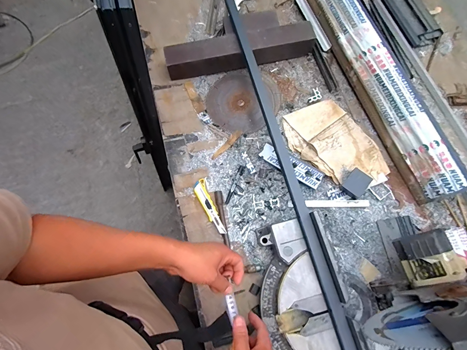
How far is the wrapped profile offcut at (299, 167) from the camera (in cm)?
83.6
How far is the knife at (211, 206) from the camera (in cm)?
80.5
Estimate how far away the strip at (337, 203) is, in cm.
80.4
